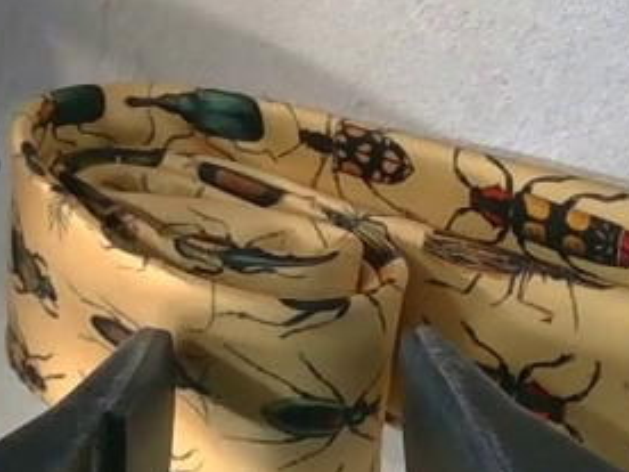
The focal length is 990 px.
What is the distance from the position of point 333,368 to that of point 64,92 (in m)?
0.083

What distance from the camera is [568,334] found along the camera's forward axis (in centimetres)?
14.9

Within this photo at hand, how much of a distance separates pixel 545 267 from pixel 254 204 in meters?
0.054

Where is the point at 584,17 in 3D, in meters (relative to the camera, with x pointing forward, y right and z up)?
(0.151, 0.041, 0.033)

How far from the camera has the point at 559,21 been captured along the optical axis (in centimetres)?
15.4

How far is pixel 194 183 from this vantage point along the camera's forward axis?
17.6 cm

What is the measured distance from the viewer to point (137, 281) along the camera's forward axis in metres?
0.149

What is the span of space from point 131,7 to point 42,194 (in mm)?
74

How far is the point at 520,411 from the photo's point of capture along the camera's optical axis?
107 millimetres

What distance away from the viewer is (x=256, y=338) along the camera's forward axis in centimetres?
14.4

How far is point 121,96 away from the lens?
196mm

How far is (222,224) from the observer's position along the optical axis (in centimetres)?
16.3

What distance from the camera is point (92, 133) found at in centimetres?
19.1

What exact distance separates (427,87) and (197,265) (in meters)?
0.053

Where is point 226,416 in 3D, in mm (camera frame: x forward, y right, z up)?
(151, -14, -28)

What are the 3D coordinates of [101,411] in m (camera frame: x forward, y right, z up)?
(0.105, -0.023, -0.019)
